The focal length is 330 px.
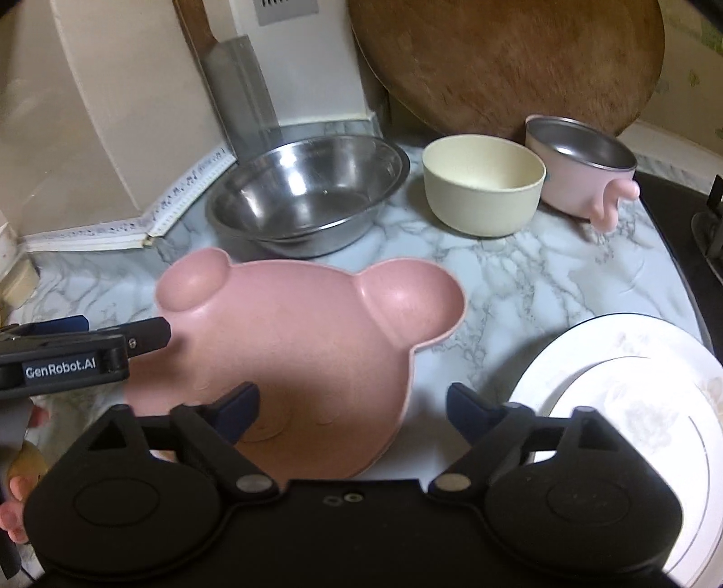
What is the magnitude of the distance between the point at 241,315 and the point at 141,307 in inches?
5.39

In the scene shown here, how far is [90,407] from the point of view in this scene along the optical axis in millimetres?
220

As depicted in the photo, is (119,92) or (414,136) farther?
(414,136)

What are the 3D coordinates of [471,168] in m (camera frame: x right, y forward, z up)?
(0.120, 0.309, 0.143)

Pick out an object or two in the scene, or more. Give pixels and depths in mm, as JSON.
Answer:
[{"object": "white plate", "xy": [632, 398], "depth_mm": 150}, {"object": "cream bowl", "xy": [484, 189], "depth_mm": 228}, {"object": "round wooden board", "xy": [497, 59], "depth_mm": 269}, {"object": "steel bowl", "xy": [307, 189], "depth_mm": 347}, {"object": "pink steel-lined cup", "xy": [583, 172], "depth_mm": 224}]

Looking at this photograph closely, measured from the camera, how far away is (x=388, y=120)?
17.02 inches

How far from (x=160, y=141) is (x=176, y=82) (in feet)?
0.23

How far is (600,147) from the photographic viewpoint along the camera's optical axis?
267mm

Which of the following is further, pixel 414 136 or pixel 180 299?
pixel 414 136

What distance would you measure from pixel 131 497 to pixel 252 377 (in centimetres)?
17.6

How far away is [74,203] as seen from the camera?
0.27 meters

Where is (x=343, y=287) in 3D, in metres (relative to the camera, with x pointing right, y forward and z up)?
(-0.007, 0.229, 0.013)

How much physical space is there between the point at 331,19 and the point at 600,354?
416 millimetres

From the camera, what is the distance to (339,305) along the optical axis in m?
0.23

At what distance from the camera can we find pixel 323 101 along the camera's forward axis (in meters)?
0.37

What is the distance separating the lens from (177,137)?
276 mm

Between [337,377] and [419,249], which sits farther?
[419,249]

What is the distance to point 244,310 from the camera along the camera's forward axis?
24.8cm
